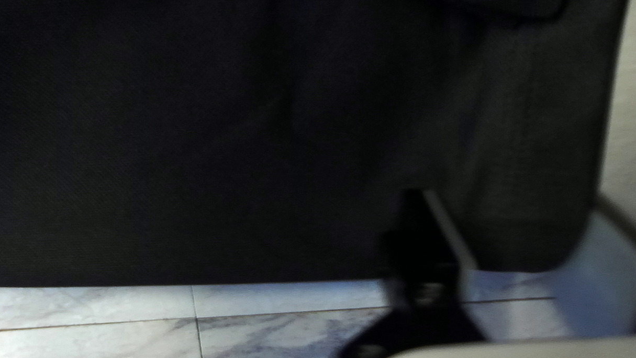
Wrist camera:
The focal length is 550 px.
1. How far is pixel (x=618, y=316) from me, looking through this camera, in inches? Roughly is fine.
Close to 5 inches.
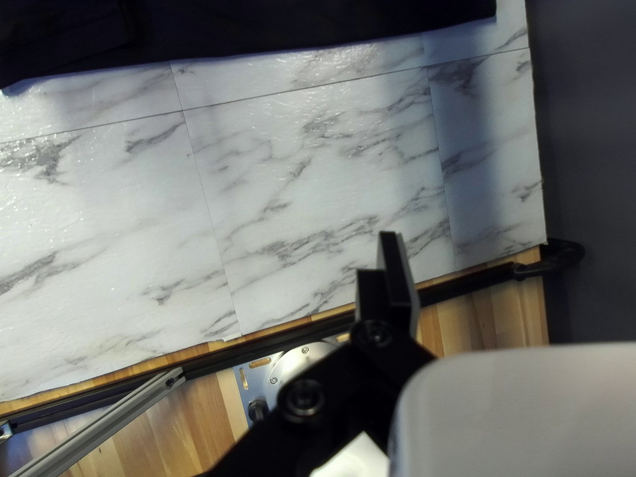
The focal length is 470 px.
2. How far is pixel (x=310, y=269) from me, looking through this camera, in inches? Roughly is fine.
Close to 23 inches.
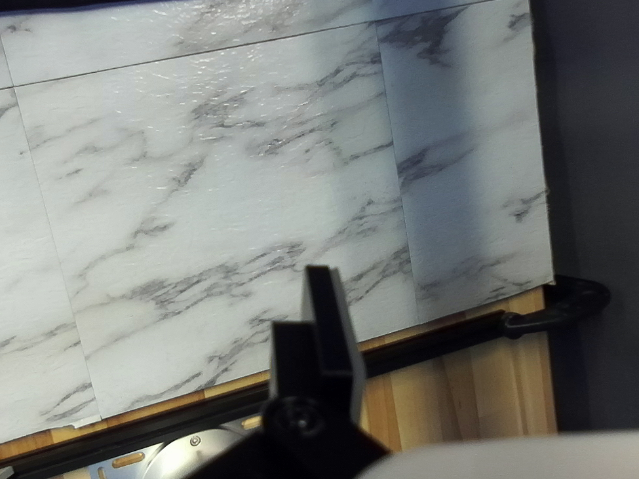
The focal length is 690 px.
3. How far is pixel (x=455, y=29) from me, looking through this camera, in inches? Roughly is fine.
Close to 25 inches.
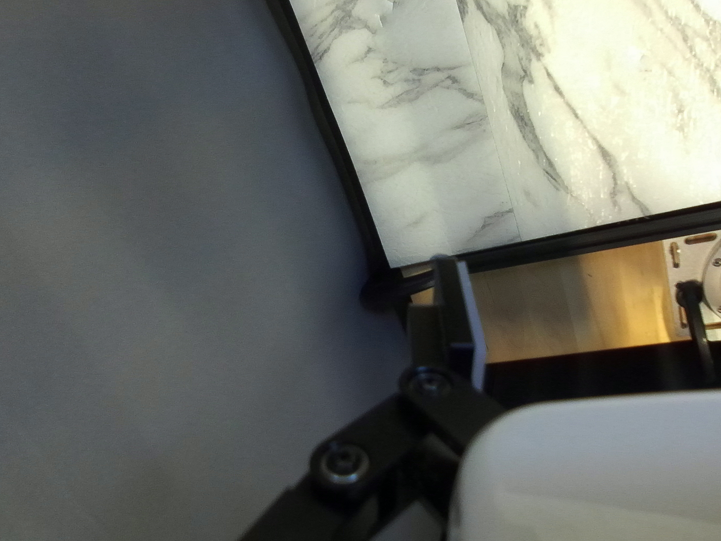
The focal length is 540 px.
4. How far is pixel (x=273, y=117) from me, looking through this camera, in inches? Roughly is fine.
Close to 21 inches.
